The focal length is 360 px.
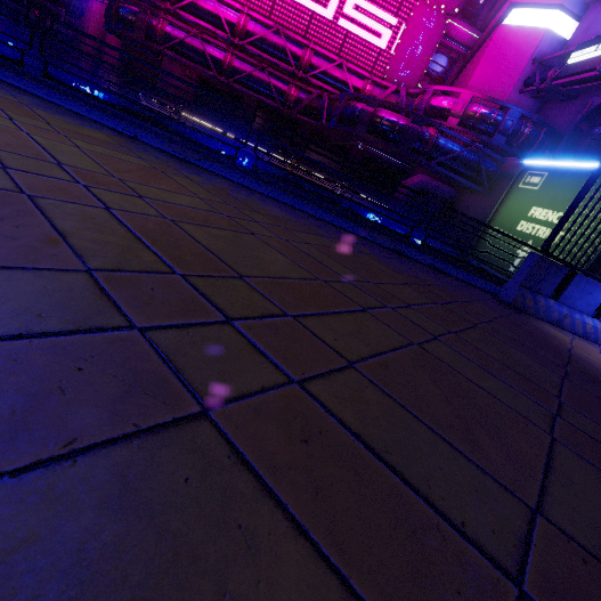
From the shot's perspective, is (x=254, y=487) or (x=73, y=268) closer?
(x=254, y=487)

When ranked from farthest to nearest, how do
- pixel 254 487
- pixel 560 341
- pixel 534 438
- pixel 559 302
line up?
pixel 559 302 > pixel 560 341 > pixel 534 438 > pixel 254 487

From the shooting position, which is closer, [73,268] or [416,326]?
[73,268]

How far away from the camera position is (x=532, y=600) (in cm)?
96

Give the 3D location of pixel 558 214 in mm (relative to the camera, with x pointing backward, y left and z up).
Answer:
(-16600, -11387, 3762)

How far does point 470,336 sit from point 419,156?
69.3 feet

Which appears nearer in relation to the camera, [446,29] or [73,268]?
[73,268]

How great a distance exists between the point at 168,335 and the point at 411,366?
53.8 inches

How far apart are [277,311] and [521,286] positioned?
20.2 feet

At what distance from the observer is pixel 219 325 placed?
1575 millimetres

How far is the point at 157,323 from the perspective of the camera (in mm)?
1388

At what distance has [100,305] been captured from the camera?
1.34 meters

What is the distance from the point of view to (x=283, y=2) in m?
27.0

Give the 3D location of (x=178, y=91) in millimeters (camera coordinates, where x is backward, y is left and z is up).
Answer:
(-30192, 10097, 17130)

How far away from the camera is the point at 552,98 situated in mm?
24943

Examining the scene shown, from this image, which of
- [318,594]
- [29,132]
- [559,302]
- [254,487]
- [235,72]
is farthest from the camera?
[235,72]

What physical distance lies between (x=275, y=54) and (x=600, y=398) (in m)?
31.0

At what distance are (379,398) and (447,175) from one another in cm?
2385

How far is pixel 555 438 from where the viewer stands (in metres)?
2.04

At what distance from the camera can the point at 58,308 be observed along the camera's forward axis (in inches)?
47.8

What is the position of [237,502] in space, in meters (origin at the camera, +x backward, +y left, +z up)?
(-0.85, 0.15, -0.48)

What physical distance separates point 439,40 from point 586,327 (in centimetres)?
2993

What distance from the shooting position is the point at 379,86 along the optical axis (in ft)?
100
